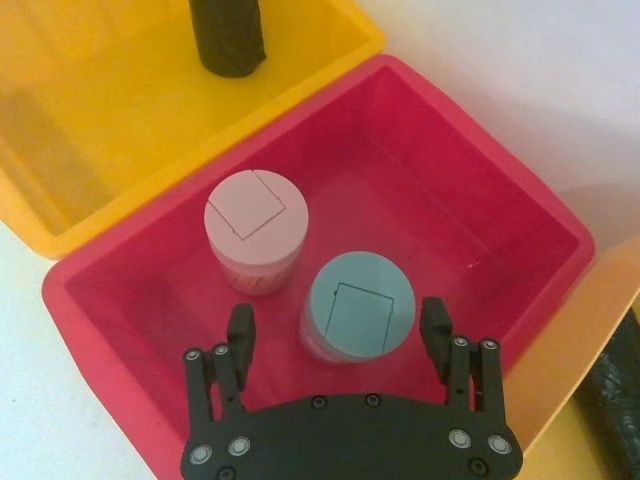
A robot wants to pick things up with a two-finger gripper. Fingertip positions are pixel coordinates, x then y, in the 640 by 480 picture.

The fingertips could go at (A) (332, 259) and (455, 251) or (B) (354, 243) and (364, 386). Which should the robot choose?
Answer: B

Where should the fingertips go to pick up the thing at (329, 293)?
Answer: [[349, 390], [352, 242]]

